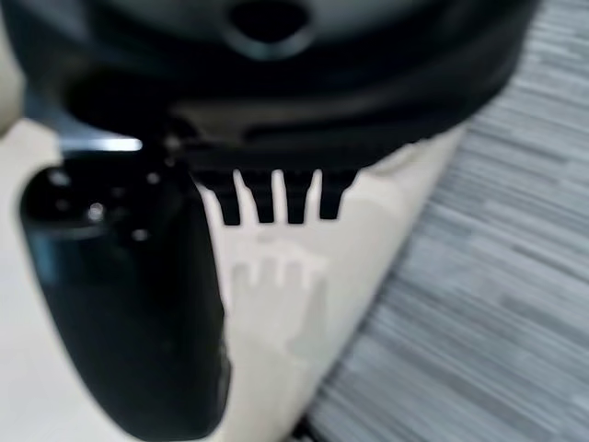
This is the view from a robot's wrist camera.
How much distance separates the camera from the spot at pixel (65, 167)? (in mm)
It's about 67 mm away.
How long would a straight line from the spot at pixel (237, 166) to the spot at pixel (199, 407) be? (in mm)
roughly 87 mm
Who is nearer to the camera, the spot at pixel (199, 407) or the spot at pixel (535, 232)?
The closer one is the spot at pixel (199, 407).
Which one's nearer, the spot at pixel (281, 406) or the spot at pixel (113, 355)?
That's the spot at pixel (113, 355).
If you stretched a string from the spot at pixel (535, 232) straight to the spot at pixel (65, 167), how long would it be? (in mm)
Just about 833 mm.
Say the depth of the spot at pixel (237, 166). (in mm)
About 80 mm.
distance from camera to the spot at pixel (243, 398)? (in mm)
Depth: 212 mm.
